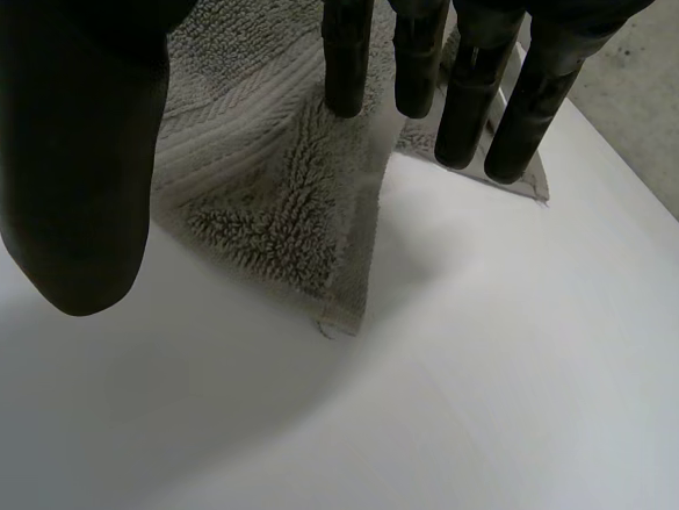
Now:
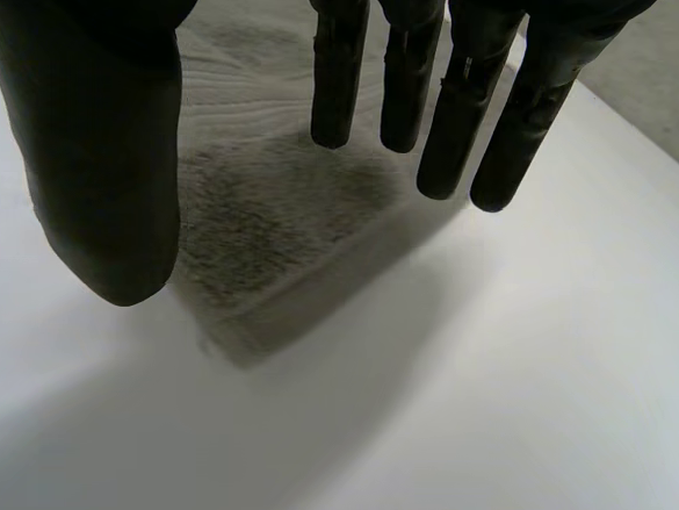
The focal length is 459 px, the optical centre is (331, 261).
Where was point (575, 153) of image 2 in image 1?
[607, 227]
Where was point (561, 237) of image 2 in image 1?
[599, 326]
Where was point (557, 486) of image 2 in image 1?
out of view
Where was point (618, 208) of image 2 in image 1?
[646, 292]
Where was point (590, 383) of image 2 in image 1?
[626, 501]
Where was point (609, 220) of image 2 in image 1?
[640, 305]
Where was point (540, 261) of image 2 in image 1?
[581, 355]
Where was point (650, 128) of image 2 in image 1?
[671, 200]
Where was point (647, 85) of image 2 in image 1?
[674, 158]
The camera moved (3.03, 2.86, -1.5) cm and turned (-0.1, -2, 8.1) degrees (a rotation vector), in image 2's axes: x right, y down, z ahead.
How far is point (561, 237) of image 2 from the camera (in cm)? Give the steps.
Same point in image 1: (599, 326)
Lens distortion: small
Corrected for the turn = (599, 326) rotated by (0.1, 2, -8.1) degrees = (627, 286)
Parallax in x = 627 - 561 = 66 px
Pixels from centre = 627 - 331 = 296 px
Depth = (focal length · move right - pixels from centre · move ahead) / parallax = (459 · 3.03 - 296 · (-1.5)) / 66 = (1390.77 - (-444)) / 66 = 1834.77 / 66 = 27.8 cm
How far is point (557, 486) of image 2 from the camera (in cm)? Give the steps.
Same point in image 1: out of view, so can't triangulate
Depth ≈ 16.6 cm
